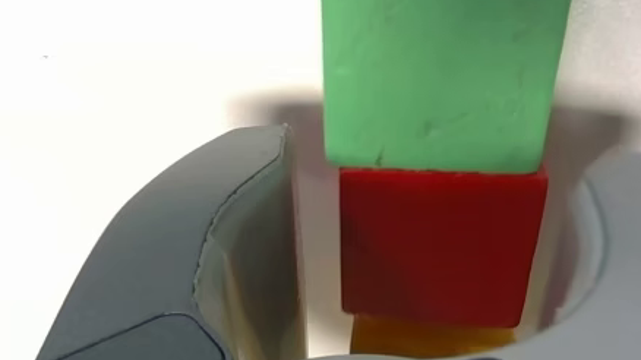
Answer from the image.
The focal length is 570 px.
The width across the red cube works out to 3.8 cm.
